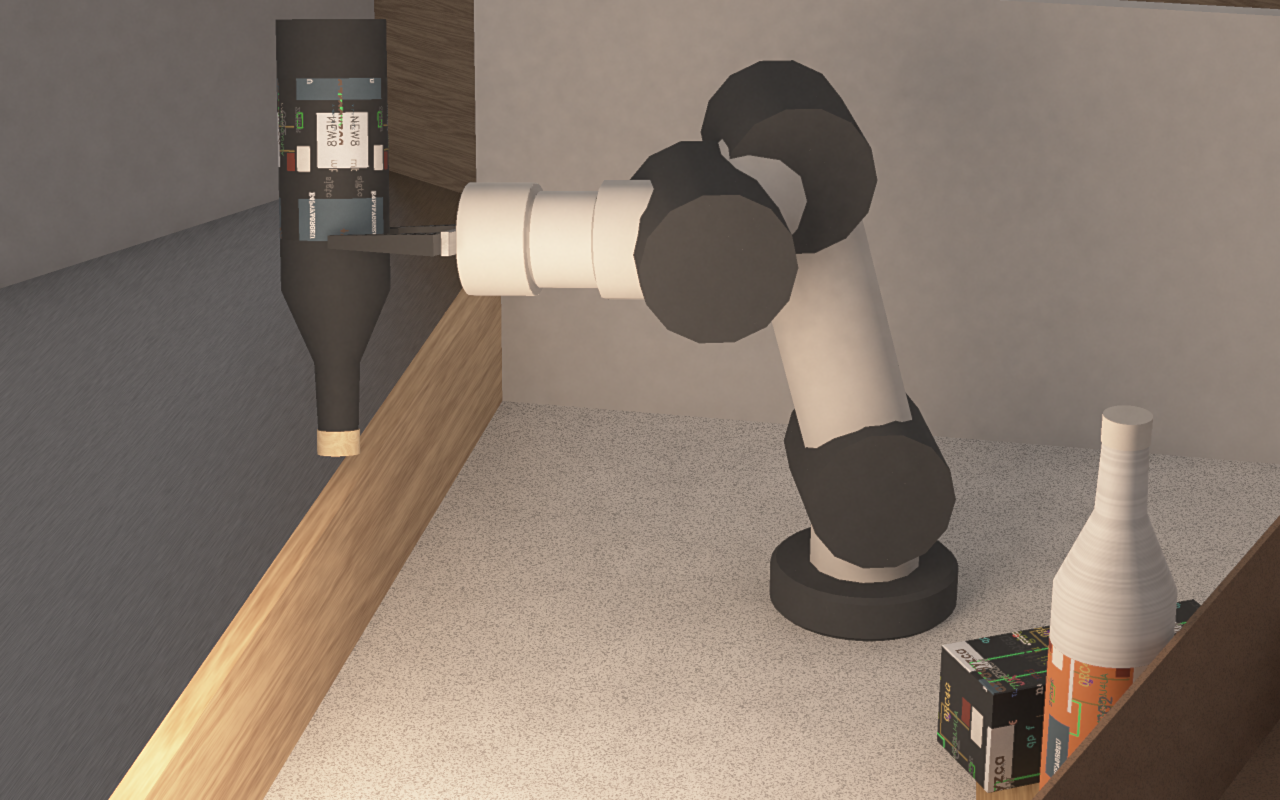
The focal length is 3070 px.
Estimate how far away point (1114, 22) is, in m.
2.403
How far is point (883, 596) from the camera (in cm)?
221.1
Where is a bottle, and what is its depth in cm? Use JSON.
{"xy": [1107, 595], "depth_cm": 185.2}
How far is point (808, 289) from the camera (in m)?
2.139
